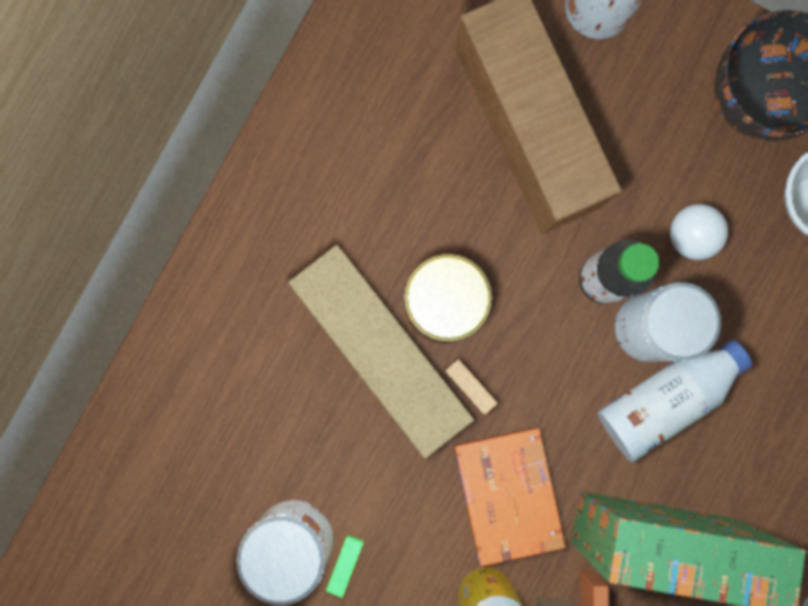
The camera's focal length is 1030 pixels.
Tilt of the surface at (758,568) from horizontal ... 0°
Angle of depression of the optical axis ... 86°
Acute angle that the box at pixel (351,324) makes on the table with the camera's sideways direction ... 52°
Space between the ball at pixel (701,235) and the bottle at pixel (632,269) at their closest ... 44 millimetres
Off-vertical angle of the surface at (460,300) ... 90°
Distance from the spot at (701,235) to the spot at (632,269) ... 139 millimetres
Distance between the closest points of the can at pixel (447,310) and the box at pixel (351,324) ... 9 millimetres
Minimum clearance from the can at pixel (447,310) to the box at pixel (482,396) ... 17 millimetres
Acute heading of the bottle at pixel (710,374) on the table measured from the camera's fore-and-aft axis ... 58°
